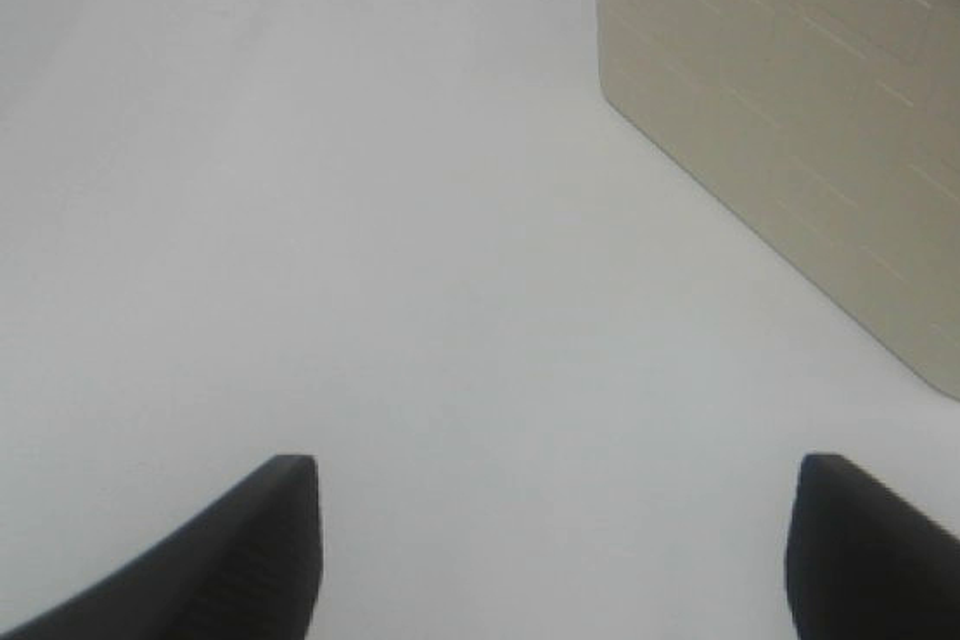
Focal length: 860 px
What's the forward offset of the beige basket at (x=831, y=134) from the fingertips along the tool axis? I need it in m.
Something like 0.278 m.
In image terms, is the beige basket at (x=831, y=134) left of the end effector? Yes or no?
no
